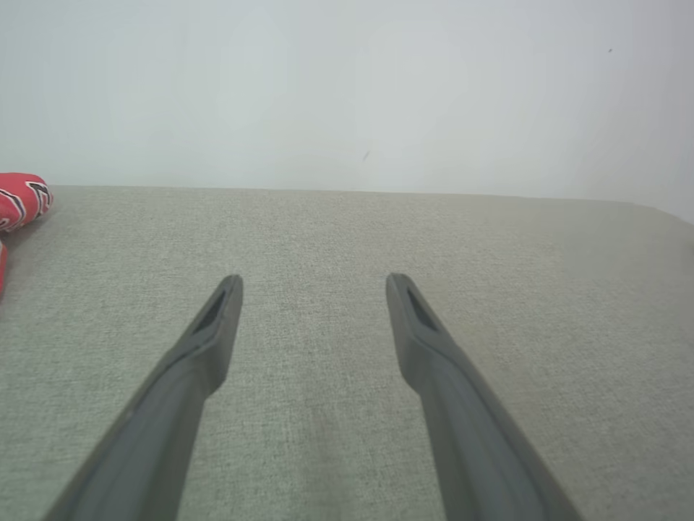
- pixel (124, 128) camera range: 45 centimetres.
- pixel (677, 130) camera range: 71 centimetres.
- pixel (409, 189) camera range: 62 centimetres.
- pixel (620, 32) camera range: 58 centimetres.
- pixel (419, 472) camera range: 15 centimetres.
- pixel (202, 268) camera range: 23 centimetres.
